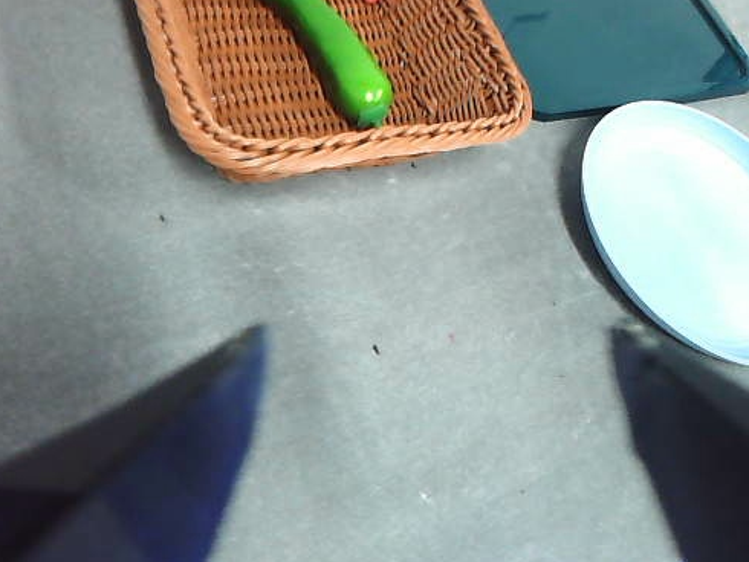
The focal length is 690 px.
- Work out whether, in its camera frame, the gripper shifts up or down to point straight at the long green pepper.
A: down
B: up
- B
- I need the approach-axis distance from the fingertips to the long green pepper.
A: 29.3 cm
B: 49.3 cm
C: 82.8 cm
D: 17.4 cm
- A
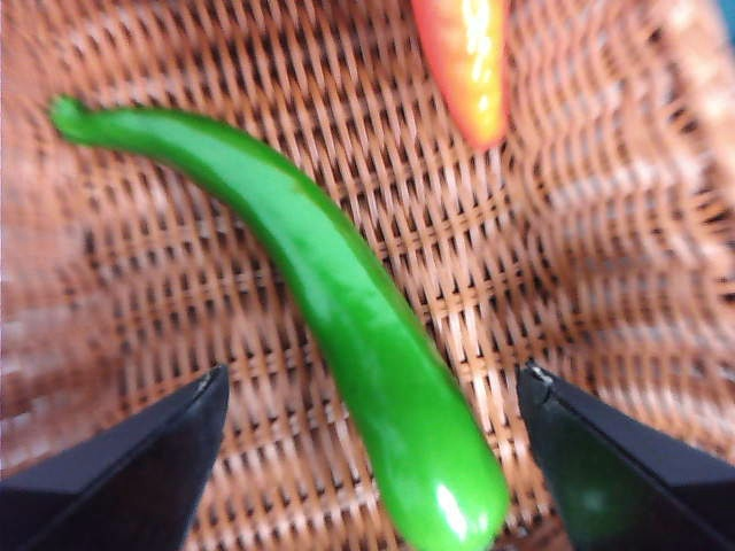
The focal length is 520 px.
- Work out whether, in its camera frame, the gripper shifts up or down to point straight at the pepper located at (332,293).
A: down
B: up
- B
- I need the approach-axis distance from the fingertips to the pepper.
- 0.6 cm
